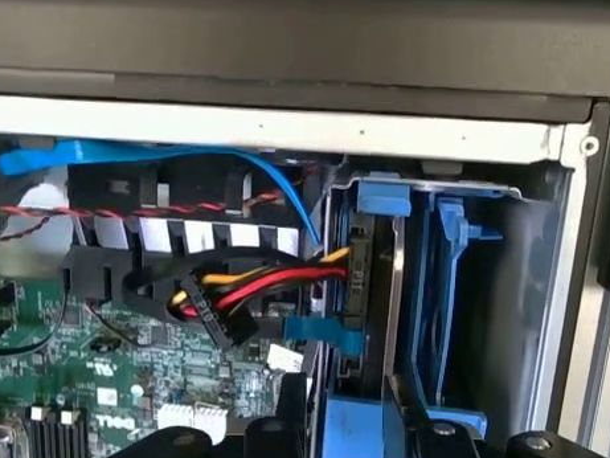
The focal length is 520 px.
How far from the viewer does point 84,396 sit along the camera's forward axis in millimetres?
343

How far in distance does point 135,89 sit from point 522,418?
6.30 inches

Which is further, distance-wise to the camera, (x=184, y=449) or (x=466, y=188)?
(x=466, y=188)

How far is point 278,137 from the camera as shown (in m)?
0.149

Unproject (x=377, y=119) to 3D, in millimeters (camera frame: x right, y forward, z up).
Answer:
(20, 145, 30)

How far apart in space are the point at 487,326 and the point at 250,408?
174 mm

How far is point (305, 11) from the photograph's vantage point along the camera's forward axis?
142 millimetres

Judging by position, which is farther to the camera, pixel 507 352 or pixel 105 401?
pixel 105 401

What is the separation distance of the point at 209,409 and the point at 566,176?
10.34 inches

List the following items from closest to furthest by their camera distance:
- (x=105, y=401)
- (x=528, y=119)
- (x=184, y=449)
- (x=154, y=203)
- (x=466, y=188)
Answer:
(x=184, y=449), (x=528, y=119), (x=466, y=188), (x=154, y=203), (x=105, y=401)

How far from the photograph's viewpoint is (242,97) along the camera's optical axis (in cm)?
14.9

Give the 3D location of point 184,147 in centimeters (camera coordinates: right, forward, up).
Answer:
(-4.0, 17.5, 2.7)

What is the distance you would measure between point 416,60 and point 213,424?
0.879 ft

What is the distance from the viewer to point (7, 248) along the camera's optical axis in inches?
13.45

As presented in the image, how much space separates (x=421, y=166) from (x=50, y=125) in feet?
0.372

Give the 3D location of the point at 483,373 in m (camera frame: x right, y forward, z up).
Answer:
(0.077, 0.223, -0.063)

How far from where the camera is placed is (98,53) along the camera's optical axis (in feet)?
0.489

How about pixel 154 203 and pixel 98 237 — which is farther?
pixel 98 237

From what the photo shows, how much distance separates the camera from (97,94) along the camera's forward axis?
15.3 cm

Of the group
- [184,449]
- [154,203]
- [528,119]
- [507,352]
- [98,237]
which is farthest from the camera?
[98,237]

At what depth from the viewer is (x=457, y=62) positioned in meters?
0.140

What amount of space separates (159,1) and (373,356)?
0.422 ft

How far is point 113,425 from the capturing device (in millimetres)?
345
